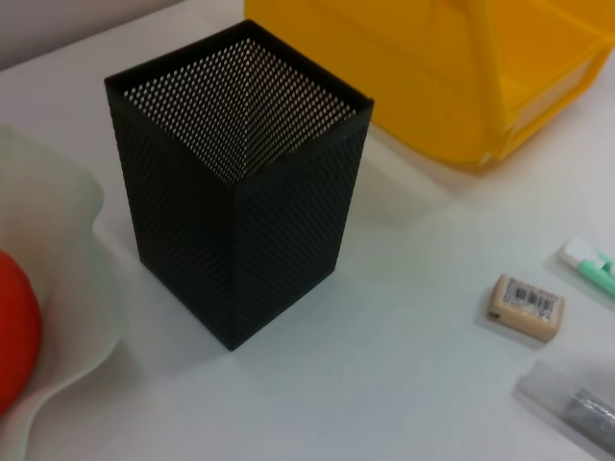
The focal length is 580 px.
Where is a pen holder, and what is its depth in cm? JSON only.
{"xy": [239, 210], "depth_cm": 19.6}
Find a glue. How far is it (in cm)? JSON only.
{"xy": [577, 407], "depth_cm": 26.3}
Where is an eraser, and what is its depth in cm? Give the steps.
Pixel: (523, 305)
Edge pixels: (517, 330), (535, 286)
Size in pixels = sqrt((535 - 517)**2 + (330 - 286)**2) = 48 px
Physical size ~ 2.4 cm
Depth = focal length * physical size / size in pixels = 580 * 2.4 / 48 = 29.0 cm
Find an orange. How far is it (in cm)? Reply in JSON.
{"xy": [14, 327], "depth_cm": 22.7}
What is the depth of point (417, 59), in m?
0.320
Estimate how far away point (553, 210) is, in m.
0.347
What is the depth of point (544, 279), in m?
0.314
